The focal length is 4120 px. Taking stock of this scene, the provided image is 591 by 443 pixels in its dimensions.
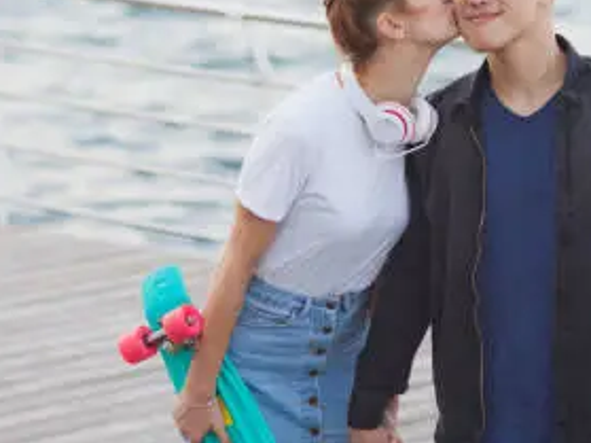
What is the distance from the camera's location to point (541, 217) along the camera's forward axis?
237 inches

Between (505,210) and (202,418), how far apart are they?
0.71 metres

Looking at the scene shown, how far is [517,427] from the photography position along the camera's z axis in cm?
615

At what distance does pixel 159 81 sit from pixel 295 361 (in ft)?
78.3

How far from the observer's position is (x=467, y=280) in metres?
6.09

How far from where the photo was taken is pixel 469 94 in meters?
6.08

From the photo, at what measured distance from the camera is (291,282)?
21.2ft

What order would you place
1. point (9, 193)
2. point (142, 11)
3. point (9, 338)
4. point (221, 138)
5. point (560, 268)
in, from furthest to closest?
point (142, 11) > point (221, 138) > point (9, 193) > point (9, 338) > point (560, 268)

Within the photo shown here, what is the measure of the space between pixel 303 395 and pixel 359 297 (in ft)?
0.58

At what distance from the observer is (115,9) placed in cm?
3659

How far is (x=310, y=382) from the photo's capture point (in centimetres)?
657

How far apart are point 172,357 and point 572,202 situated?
85 centimetres

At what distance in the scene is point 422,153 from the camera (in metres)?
6.24

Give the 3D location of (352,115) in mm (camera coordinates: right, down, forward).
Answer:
(87, -162, 6296)

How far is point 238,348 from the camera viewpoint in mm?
6549

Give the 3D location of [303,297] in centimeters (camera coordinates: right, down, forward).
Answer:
(1, 12, 648)

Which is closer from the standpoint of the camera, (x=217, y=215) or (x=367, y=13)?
(x=367, y=13)

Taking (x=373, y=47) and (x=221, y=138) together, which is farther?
(x=221, y=138)

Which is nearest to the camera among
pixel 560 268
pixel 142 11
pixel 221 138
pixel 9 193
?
pixel 560 268

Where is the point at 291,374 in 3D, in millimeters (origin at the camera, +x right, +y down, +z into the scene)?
(-7, 242, 6552)

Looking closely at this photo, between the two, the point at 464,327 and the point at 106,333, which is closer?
the point at 464,327

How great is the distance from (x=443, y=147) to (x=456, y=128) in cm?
4

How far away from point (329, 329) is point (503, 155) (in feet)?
2.01
